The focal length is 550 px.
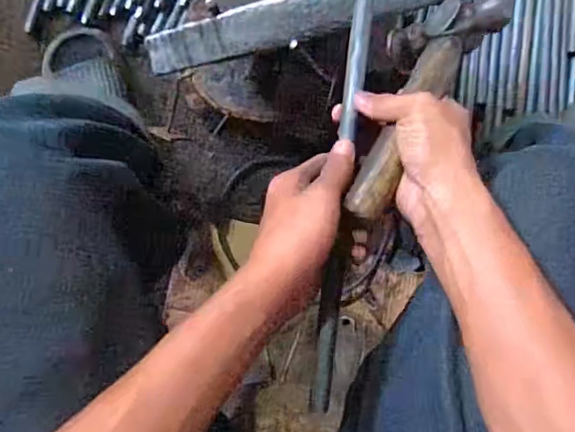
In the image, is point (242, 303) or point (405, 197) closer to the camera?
point (242, 303)

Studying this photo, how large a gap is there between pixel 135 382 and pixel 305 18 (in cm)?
33.3

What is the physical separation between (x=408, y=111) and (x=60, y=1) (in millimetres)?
626

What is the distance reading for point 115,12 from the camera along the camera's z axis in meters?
0.797

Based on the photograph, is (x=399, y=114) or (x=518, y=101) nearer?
(x=399, y=114)

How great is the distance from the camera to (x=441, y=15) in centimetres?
45.3

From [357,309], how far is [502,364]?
52.2 centimetres

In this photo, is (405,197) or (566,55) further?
(566,55)

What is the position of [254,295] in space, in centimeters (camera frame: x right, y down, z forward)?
(-2.0, 5.0, 35.2)

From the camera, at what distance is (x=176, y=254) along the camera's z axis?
835 millimetres

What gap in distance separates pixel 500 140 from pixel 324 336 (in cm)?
51.2

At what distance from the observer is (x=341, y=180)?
1.286ft

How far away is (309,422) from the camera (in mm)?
589

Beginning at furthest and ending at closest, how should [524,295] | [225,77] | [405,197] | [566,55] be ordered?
1. [566,55]
2. [225,77]
3. [405,197]
4. [524,295]

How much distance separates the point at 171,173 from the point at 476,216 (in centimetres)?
55.1

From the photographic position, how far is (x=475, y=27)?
424 millimetres

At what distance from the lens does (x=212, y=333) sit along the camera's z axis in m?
0.338

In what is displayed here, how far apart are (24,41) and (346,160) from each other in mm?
619

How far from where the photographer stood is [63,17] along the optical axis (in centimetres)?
80.3

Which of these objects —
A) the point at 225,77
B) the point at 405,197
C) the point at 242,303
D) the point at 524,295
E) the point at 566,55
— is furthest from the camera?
the point at 566,55

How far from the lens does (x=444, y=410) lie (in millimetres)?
415

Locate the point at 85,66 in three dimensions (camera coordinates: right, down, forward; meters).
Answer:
(-0.274, -0.205, 0.785)

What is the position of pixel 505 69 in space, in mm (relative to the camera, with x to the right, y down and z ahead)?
(320, -215, 781)
